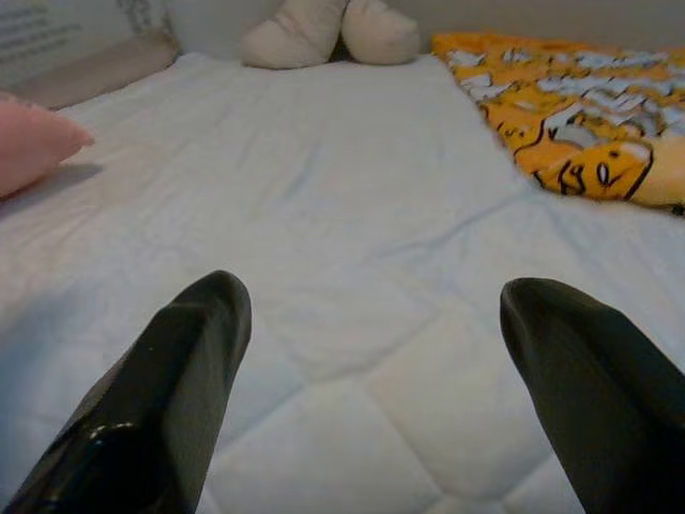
What depth would a depth sensor at the camera report for the point at (x=309, y=241)? Answer: about 422 mm
Now determine: the white mattress at (x=353, y=181) or the point at (x=335, y=387), which is farther from the camera? Answer: the white mattress at (x=353, y=181)
How far is the point at (x=171, y=103) from where the picture was taken? Answer: about 839 mm
Which of the point at (x=107, y=99) and the point at (x=154, y=265) is at the front, depth-wise? Answer: the point at (x=154, y=265)
Looking at this photo, what's the depth of the point at (x=346, y=28)? Answer: about 1096 mm
